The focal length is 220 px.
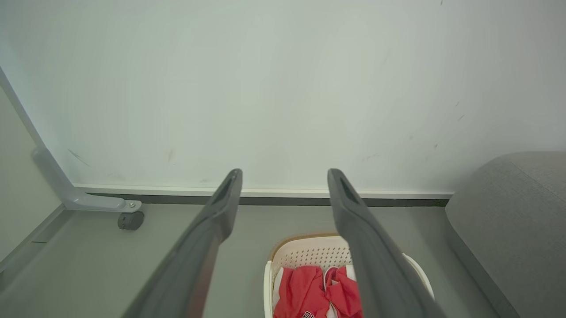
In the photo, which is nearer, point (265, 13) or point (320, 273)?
point (265, 13)

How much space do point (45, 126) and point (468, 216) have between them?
110.4 centimetres

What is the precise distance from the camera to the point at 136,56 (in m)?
0.44

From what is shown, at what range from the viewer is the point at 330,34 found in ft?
1.45

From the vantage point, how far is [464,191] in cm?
55.4

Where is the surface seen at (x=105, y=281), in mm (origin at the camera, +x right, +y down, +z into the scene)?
(-424, 269, 487)

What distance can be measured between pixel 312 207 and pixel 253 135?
325mm

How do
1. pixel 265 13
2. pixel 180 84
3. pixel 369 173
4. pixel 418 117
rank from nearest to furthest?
1. pixel 265 13
2. pixel 180 84
3. pixel 418 117
4. pixel 369 173

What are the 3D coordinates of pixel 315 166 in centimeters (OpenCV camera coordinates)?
(9.5, -0.6, 64.2)

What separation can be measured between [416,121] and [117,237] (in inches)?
34.63

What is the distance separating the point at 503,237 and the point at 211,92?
0.73 metres

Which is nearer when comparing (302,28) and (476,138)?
(302,28)

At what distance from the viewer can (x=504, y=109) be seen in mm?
565

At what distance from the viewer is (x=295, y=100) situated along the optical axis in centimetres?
52.0

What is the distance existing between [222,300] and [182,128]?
1.401 ft

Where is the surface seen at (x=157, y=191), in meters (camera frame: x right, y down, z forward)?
(-0.387, 0.071, 0.651)

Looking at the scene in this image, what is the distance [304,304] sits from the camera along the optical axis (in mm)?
438

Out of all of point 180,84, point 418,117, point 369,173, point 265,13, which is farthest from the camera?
point 369,173

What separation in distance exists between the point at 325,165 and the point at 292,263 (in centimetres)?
29.0

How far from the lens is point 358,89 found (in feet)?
1.69

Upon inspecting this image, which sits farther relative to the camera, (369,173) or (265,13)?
(369,173)

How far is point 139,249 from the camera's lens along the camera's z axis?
559 millimetres

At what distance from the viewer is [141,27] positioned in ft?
1.34
